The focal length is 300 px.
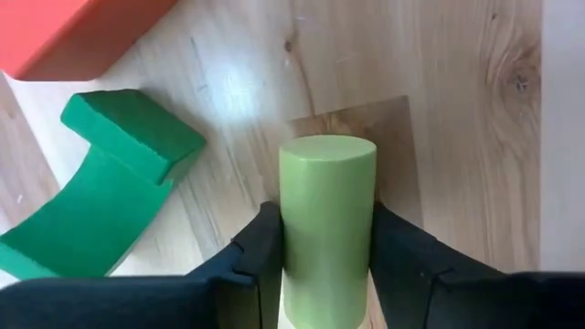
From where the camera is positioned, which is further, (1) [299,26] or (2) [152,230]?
(2) [152,230]

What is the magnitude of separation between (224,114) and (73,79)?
44 millimetres

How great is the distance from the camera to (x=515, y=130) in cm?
9.9

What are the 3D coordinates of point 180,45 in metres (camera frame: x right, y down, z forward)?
(-0.036, -0.038, 0.091)

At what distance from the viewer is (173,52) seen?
9.2cm

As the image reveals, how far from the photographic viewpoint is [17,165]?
0.340ft

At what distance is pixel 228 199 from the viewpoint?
10.7 centimetres

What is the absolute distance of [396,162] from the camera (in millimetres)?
102

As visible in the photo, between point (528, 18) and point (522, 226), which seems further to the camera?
point (522, 226)

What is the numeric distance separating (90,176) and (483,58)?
0.428ft

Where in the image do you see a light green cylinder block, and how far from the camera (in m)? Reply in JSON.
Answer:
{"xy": [327, 183], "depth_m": 0.079}

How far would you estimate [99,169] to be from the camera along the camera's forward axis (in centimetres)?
9.4

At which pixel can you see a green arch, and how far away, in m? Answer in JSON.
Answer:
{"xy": [110, 183], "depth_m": 0.095}

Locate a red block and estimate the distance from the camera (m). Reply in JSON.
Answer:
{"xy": [73, 27], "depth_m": 0.069}

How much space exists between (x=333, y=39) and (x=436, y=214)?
0.071 metres

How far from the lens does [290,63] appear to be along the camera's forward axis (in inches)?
3.66

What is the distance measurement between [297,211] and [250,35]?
5.5 centimetres

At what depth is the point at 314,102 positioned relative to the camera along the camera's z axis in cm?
9.7

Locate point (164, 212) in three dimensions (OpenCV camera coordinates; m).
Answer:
(-0.048, 0.017, 0.109)
